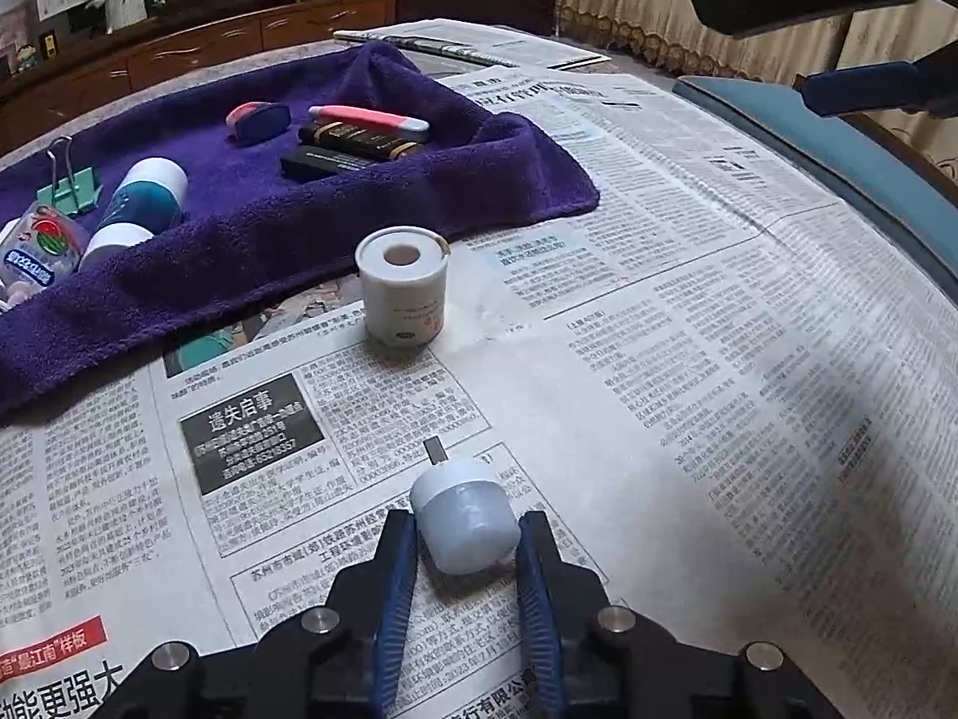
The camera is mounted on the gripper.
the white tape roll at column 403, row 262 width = 1.0 in.
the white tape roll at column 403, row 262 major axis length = 1.6 in.
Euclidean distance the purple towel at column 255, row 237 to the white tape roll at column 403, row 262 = 2.2 in.
